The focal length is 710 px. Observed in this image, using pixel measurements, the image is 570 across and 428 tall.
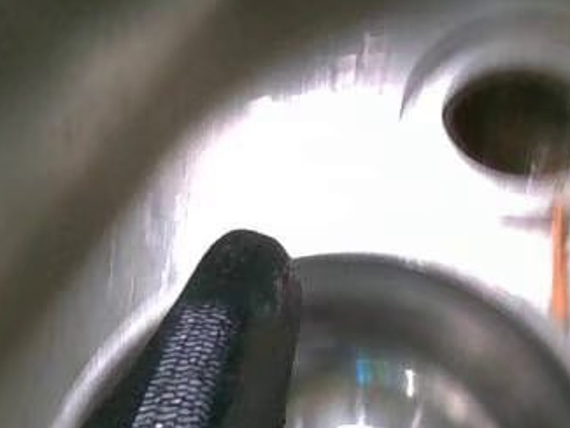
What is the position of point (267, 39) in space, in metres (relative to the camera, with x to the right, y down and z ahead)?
(-0.008, -0.084, 0.347)

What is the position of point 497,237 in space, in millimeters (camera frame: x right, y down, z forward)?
(82, 10, 272)

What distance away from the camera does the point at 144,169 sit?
0.324 meters

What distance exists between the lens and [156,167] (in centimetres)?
32.4

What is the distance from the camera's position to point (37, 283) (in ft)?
0.979

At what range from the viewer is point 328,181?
0.304 m

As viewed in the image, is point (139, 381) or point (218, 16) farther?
point (218, 16)

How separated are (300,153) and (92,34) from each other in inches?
4.28

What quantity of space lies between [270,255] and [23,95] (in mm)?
255

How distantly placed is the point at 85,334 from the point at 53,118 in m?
0.096

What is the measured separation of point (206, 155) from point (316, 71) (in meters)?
0.065

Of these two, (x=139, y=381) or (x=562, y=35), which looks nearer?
(x=139, y=381)

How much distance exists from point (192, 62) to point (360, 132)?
9.0cm

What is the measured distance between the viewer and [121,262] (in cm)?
30.1

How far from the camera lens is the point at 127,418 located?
2.53 inches

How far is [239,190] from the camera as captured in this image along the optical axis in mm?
310

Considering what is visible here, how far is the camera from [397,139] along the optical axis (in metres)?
0.308

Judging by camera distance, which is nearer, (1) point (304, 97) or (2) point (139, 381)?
(2) point (139, 381)

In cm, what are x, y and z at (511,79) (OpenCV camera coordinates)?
(10.1, -6.0, 30.9)

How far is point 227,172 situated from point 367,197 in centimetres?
6.4

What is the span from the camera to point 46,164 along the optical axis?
317 mm
